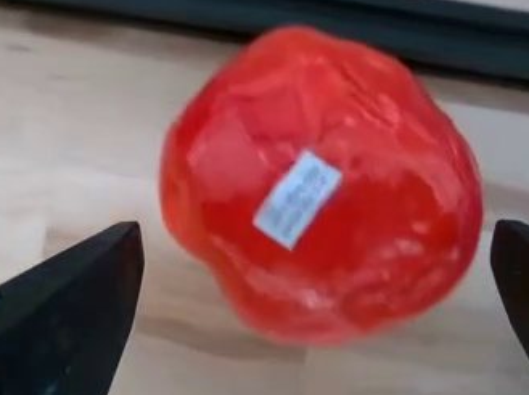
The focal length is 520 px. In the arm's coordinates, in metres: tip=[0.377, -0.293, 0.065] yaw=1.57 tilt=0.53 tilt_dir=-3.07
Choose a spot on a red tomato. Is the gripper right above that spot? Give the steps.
Red tomato: pixel (322, 187)
Going straight down, the gripper lands at: (320, 245)
Error right in the picture ≈ 0.000 m
Error up in the picture ≈ 0.012 m
Picture right, in the arm's axes = (cos(yaw), sin(yaw)) = (cos(1.57), sin(1.57)) = (0.001, 1.000)
Picture up, in the arm's axes = (-sin(yaw), cos(yaw)) = (-1.000, 0.001)
Move = error right × picture right + error up × picture up = 0.000 × (0.001, 1.000) + 0.012 × (-1.000, 0.001) = (-0.012, 0.000) m
Goal = tip + move = (0.377, -0.293) + (-0.012, 0.000) = (0.365, -0.293) m
Distance to move = √((-0.012)² + 0.000²) = 0.012 m
Lined up (within 0.02 m)? 0.012 < 0.02, so yes
